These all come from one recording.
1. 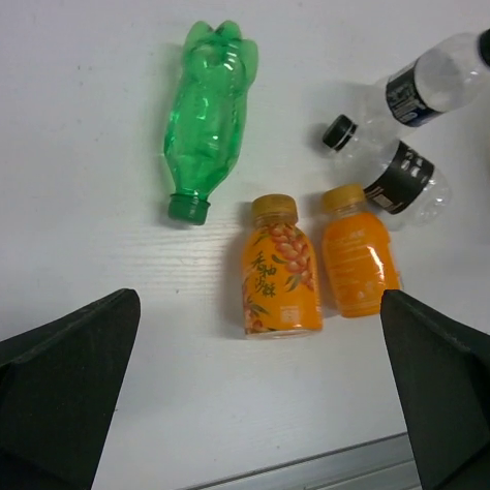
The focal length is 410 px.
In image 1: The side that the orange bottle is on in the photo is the right.
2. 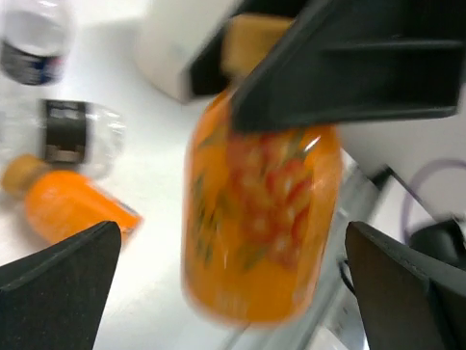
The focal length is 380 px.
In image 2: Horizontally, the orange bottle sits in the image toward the left.
